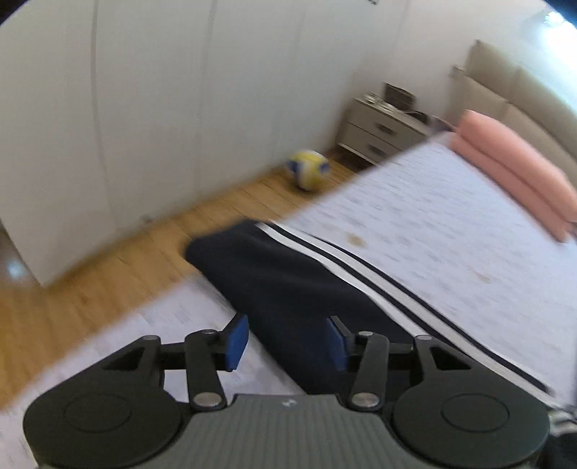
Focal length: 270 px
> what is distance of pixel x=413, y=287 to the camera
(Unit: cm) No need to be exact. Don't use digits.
twenty-five centimetres
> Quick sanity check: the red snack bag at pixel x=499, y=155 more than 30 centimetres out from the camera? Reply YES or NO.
not in the image
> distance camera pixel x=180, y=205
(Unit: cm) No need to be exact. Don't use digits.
one hundred four centimetres
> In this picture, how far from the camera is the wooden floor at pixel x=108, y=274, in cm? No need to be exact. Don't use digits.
eighty-two centimetres
